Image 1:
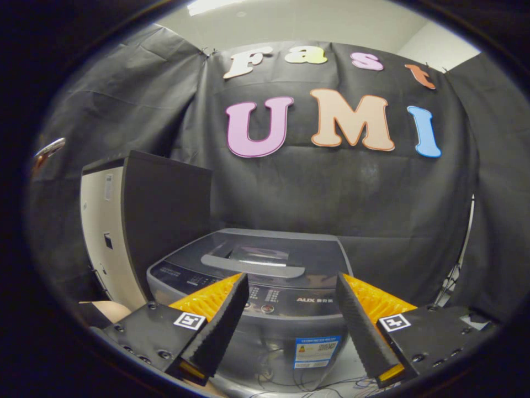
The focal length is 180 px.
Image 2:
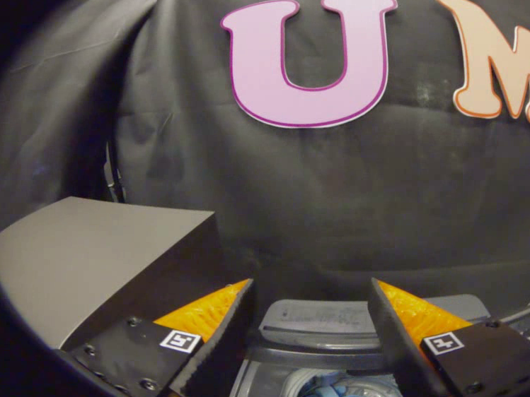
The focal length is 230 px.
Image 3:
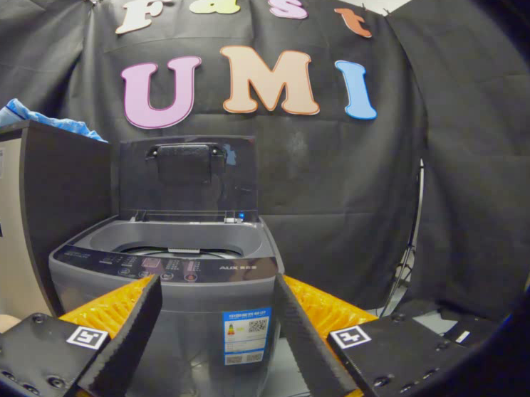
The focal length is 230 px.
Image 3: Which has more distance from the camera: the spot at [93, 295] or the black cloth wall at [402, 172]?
the black cloth wall at [402, 172]
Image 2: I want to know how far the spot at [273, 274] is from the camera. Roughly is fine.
541 millimetres
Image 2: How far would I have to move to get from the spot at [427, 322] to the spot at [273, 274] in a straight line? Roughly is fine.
493 millimetres
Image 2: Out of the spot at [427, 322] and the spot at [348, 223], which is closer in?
the spot at [427, 322]
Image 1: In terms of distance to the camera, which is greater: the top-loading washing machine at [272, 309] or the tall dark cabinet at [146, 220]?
the tall dark cabinet
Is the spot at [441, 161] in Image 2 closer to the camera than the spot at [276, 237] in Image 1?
yes
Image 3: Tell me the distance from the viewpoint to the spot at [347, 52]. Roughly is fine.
741 millimetres
